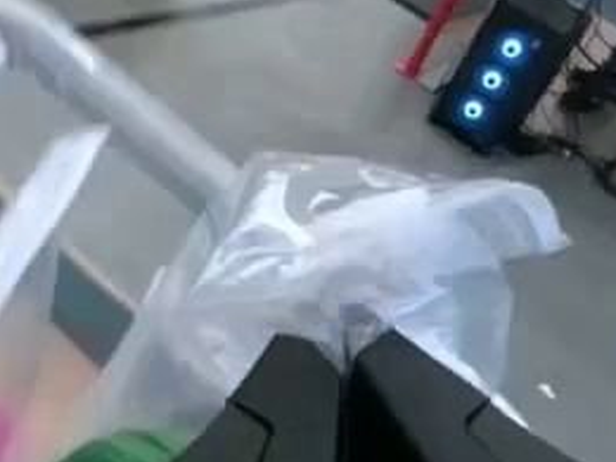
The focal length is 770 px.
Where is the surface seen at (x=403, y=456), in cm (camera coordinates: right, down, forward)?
(0.9, 2.1, 7.2)

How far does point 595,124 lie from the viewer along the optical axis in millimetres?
2837

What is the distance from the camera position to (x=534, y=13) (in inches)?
88.32

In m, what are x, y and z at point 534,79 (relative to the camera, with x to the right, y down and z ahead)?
(0.658, -0.445, 2.296)

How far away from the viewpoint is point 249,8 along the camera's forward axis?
265.4 cm

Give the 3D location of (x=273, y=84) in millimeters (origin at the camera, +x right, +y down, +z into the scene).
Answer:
(-107, -438, 2295)

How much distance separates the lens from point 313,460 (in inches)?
2.53

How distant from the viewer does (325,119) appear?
2250 millimetres

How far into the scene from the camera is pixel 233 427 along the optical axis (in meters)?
0.069

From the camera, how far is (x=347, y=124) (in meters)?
2.276

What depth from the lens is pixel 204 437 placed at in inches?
2.65

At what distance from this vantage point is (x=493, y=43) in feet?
7.582
